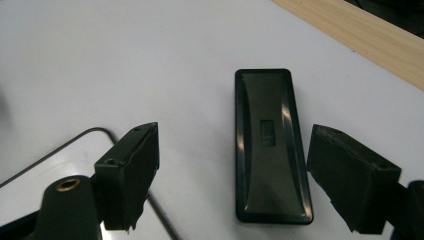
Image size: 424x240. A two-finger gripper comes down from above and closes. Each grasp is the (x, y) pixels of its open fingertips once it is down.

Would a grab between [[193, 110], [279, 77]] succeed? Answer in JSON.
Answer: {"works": false, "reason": "off_balance"}

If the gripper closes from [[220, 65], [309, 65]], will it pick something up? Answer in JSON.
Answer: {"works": false, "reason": "misses"}

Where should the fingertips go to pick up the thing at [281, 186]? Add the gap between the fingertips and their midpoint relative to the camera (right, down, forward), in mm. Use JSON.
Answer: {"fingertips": [[221, 143], [308, 143]], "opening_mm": 71, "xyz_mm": [44, 20, 181]}

